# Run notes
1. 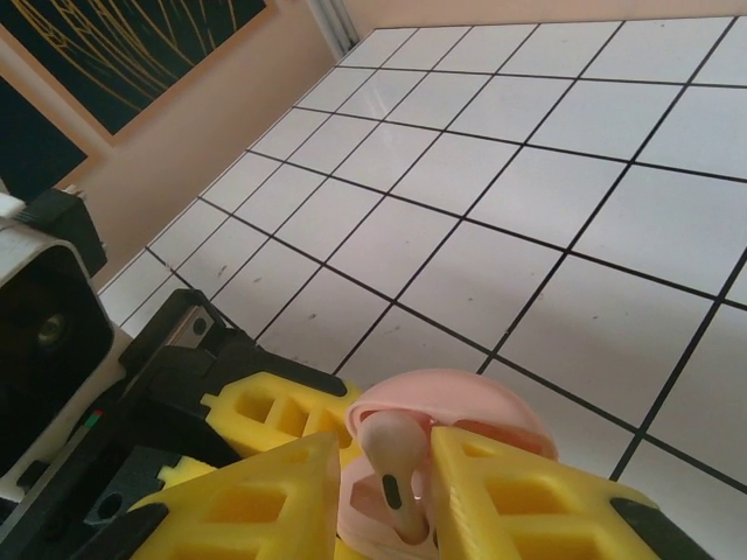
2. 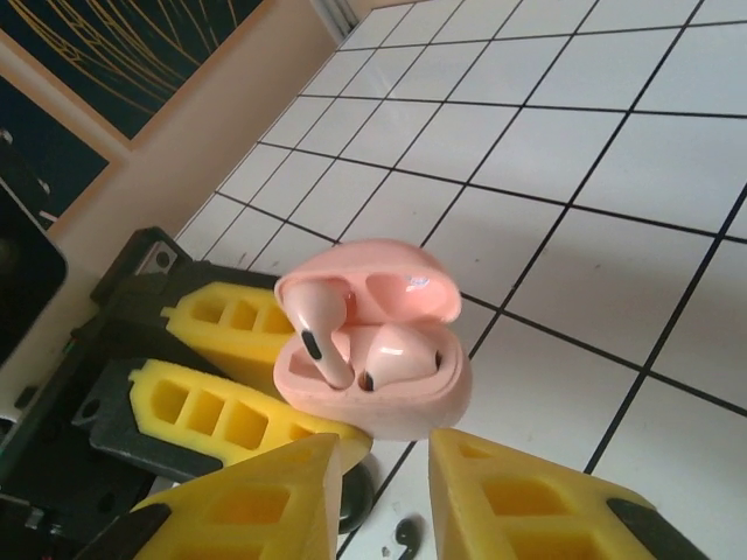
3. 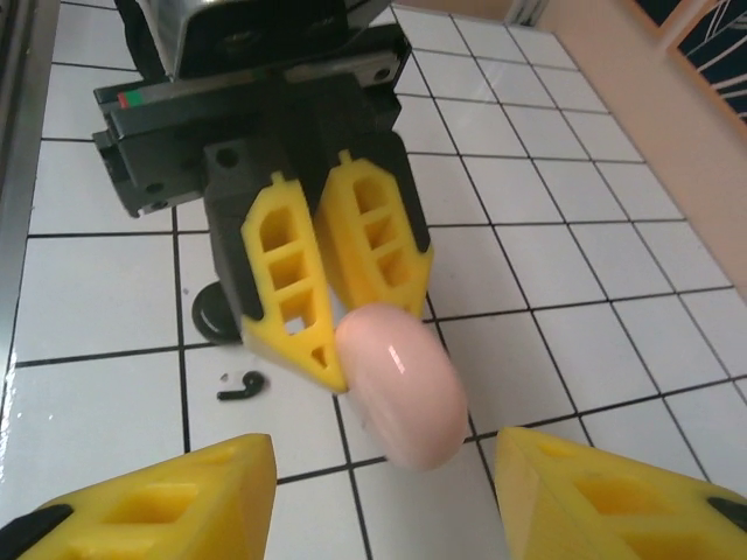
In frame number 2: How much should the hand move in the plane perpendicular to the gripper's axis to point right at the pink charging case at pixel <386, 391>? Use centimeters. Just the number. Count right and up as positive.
+0.1, +0.6
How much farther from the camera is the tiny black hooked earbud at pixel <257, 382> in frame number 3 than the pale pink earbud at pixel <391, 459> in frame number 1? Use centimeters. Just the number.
22.1
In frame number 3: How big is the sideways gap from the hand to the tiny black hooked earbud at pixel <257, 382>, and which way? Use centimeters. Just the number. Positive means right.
-8.2
